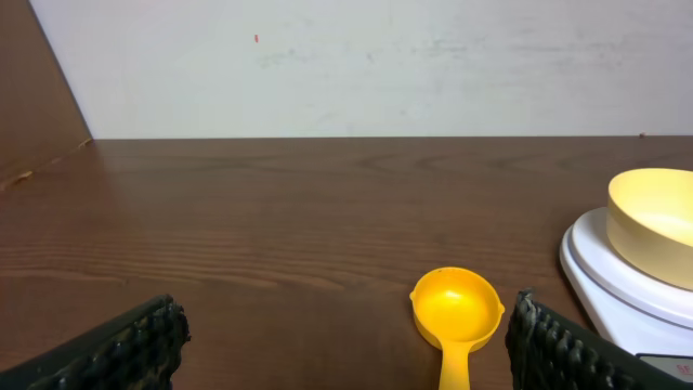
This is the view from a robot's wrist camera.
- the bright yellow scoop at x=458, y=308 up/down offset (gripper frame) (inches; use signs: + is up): -5.2
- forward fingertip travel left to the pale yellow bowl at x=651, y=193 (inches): 8.2
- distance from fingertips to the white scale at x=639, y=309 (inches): 10.7
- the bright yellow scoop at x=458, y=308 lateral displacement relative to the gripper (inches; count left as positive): -3.4
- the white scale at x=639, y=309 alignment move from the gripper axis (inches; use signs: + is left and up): -8.4, -4.5
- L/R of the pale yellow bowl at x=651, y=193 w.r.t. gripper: right
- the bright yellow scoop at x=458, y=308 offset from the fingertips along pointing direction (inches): 5.6
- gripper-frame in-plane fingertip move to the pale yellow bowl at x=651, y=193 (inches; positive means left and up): -10.6, -2.4
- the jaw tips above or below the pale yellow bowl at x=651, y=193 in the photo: below
